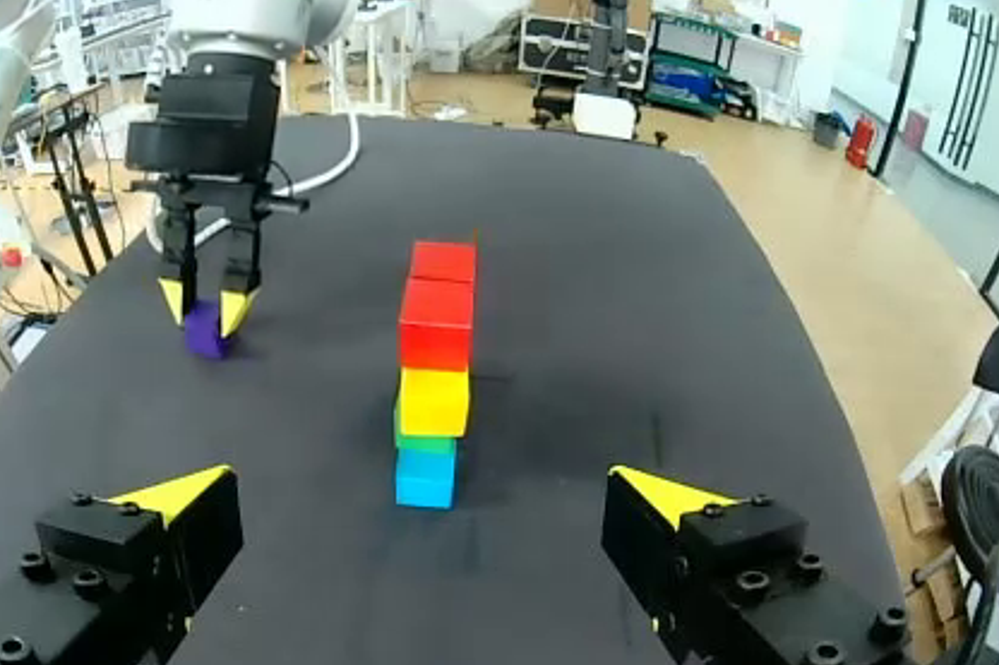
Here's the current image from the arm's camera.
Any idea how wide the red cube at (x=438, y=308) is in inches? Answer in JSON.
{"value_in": 1.2}

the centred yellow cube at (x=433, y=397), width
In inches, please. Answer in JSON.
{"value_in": 1.2}

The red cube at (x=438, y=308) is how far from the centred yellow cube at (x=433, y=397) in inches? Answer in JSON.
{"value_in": 1.6}

